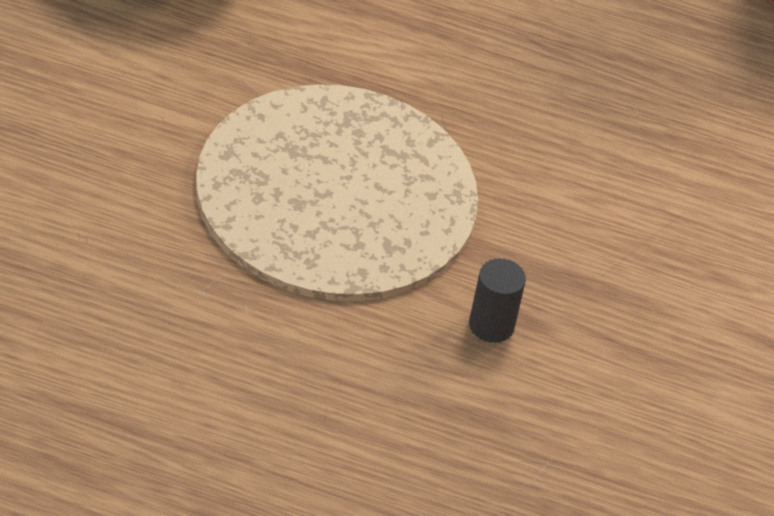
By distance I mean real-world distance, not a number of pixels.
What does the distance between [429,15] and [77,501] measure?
0.912ft

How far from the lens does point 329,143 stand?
4.202ft

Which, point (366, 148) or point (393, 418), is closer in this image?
point (393, 418)

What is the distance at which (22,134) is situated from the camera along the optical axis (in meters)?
1.271

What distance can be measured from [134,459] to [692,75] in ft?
0.967

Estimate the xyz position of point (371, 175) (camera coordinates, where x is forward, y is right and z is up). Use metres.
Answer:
(1.273, -0.006, 0.031)

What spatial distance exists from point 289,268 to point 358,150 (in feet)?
0.218

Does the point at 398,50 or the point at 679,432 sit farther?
the point at 398,50

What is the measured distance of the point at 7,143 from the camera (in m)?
1.266

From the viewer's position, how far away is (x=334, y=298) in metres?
1.235

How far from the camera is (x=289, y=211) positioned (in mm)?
1256

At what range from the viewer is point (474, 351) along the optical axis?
4.028ft

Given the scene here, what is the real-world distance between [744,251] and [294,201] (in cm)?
16.9

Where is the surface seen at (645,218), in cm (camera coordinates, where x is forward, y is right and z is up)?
(128.1, 9.7, 1.5)

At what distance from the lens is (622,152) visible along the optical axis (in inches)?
51.27

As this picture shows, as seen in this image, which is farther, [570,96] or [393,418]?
[570,96]

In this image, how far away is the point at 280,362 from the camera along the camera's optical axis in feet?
3.980
